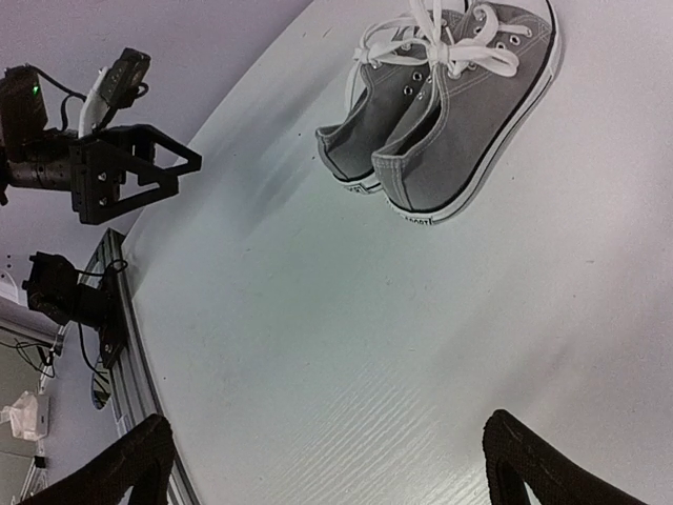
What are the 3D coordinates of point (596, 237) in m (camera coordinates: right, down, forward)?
(0.167, -0.010, 0.184)

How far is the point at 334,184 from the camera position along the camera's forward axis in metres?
0.34

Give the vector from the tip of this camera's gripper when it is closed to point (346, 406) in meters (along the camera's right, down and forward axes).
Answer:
(0.010, 0.058, 0.149)

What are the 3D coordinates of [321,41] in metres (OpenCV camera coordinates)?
(-0.012, -0.320, 0.485)

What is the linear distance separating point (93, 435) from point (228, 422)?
333 millimetres

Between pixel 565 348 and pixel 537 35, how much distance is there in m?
0.23

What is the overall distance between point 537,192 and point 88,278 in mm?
764

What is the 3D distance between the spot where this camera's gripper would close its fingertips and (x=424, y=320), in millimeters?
155

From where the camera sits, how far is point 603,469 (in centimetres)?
13.2

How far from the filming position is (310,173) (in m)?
0.37

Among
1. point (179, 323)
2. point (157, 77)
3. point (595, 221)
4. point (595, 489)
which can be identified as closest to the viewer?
point (595, 489)

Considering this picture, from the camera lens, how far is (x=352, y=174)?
11.52 inches

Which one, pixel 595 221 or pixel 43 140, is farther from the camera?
pixel 43 140

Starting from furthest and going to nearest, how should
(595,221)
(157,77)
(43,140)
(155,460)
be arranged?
(157,77)
(43,140)
(595,221)
(155,460)

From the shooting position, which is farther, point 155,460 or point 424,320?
point 424,320

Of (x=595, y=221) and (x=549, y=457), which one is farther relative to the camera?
(x=595, y=221)

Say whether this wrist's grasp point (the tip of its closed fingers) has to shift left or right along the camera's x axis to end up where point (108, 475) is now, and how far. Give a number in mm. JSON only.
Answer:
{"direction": "left", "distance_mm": 52}

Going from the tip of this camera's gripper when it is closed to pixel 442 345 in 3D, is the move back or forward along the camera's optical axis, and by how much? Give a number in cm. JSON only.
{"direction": "forward", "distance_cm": 12.7}

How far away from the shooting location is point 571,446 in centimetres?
14.9

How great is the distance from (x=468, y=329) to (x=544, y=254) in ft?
0.23

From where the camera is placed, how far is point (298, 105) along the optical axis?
0.44 meters

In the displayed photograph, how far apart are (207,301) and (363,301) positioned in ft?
0.66

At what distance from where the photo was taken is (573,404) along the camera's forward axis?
15.9 cm

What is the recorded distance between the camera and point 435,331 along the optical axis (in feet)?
0.75

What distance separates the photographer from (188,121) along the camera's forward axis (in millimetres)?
613

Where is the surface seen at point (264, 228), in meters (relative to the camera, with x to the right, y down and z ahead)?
(-0.068, -0.026, 0.376)

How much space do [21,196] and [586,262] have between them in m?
0.80
